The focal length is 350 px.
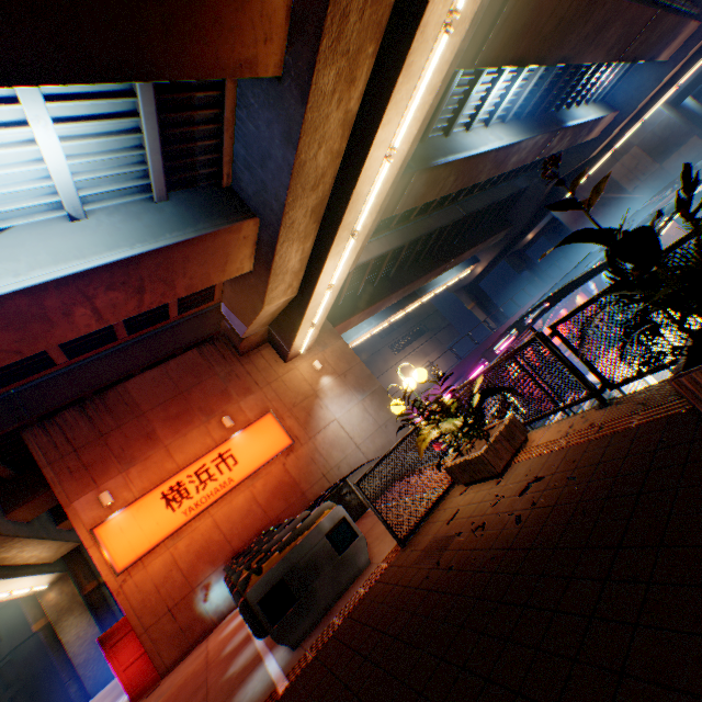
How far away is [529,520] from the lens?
365 cm

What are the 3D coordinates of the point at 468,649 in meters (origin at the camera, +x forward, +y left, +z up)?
(2.73, -0.92, -2.32)

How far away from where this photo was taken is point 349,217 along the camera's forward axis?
9.23 m

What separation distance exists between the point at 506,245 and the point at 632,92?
1470 cm

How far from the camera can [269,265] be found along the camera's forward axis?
32.6ft

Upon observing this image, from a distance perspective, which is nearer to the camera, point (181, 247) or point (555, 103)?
point (181, 247)

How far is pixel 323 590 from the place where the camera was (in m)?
5.57

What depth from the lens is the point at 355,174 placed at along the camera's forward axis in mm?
8086

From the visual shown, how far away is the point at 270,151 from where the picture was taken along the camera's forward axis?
7605 mm

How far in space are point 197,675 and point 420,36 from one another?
13.3 metres

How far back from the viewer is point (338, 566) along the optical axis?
580 centimetres

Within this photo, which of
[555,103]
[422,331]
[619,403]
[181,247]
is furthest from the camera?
[422,331]

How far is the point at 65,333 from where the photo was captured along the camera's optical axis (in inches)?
313

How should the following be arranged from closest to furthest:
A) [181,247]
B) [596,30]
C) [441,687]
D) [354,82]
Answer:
[441,687], [354,82], [181,247], [596,30]

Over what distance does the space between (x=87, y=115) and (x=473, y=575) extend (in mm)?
9360

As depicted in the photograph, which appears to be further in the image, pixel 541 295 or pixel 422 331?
pixel 422 331

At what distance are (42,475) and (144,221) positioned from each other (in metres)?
12.6

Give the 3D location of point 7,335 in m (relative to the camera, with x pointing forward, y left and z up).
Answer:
(6.99, 6.85, 0.32)

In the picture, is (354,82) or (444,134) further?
(444,134)

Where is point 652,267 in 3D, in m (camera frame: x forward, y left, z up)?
(2.99, -2.57, 0.72)

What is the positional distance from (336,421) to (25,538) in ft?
42.3

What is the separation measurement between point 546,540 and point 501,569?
501mm

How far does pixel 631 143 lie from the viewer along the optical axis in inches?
1348
